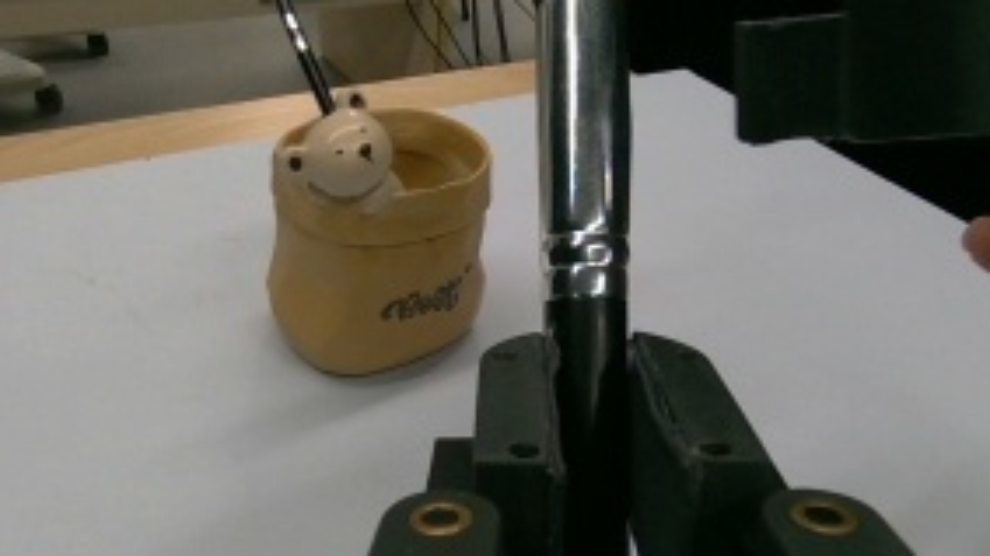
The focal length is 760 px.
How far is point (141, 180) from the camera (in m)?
0.383
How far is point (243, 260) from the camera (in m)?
0.341
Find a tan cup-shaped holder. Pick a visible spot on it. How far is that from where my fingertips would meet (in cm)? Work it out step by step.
Where the fingertips would meet: at (576, 405), depth ≈ 11.4 cm
Tan cup-shaped holder: at (372, 274), depth ≈ 26.2 cm
Ahead = object depth - fingertip depth = 26.2 - 11.4 = 14.8 cm
Right of the fingertips ≈ -5.8 cm
Down from the fingertips ≈ -3.5 cm
Distance = sqrt(ahead^2 + right^2 + down^2) = sqrt(14.8^2 + (-5.8)^2 + (-3.5)^2) = 16.3 cm
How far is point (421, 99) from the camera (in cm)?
54.0
